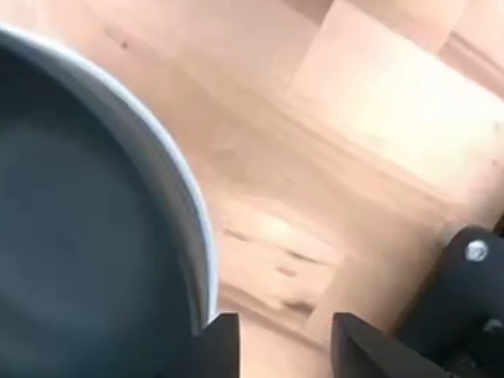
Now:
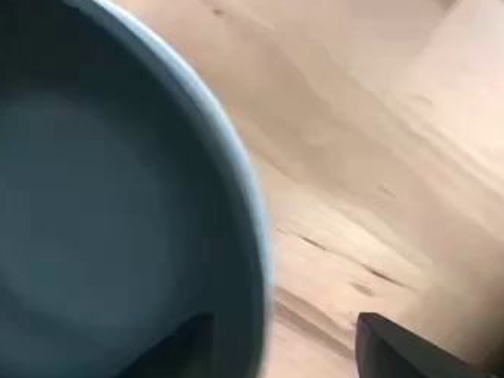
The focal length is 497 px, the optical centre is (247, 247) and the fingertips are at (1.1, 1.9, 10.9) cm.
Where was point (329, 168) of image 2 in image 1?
[239, 167]
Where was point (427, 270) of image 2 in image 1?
[337, 246]
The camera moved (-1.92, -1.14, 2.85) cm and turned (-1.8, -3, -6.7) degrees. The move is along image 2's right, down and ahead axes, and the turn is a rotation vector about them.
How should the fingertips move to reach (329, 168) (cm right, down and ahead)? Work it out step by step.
In image 1: (239, 167)
Lens distortion: small
Without the rotation = (239, 167) rotated by (1.8, 3, 6.7) degrees = (275, 152)
Shift in x = 275 - 329 = -54 px
Pixels from centre = 275 - 247 = 28 px
Depth = (focal length × move right - pixels from centre × move ahead) / shift = (497 × (-1.92) - 28 × 2.85) / (-54) = (-954.24 - 79.8) / (-54) = -1034.04 / (-54) = 19.1 cm
Right of the camera = (x - centre x) × depth / focal length = (329 - 247) × 19.1 / 497 = 3.2 cm
Down from the camera = (y - centre y) × depth / focal length = (168 - 247) × 19.1 / 497 = -3.0 cm
Offset = (right, down, depth) - fingertips = (3.2, -3.0, 19.1) - (1.1, 1.9, 10.9) = (2.1, -4.9, 8.2) cm
Is that point where the fingertips would close? no
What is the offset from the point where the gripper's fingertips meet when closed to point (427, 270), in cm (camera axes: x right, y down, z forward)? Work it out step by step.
In image 1: (337, 246)
Lens distortion: small
Without the rotation = (337, 246) rotated by (1.8, 3, 6.7) degrees = (365, 242)
Shift in x = 365 - 427 = -62 px
Pixels from centre = 365 - 247 = 118 px
Depth = (focal length × move right - pixels from centre × move ahead) / shift = (497 × (-1.92) - 118 × 2.85) / (-62) = (-954.24 - 336.3) / (-62) = -1290.54 / (-62) = 20.8 cm
Right of the camera = (x - centre x) × depth / focal length = (427 - 247) × 20.8 / 497 = 7.5 cm
Down from the camera = (y - centre y) × depth / focal length = (270 - 247) × 20.8 / 497 = 1.0 cm
Offset = (right, down, depth) - fingertips = (7.5, 1.0, 20.8) - (1.1, 1.9, 10.9) = (6.4, -0.9, 9.9) cm
Is that point where the fingertips would close? no
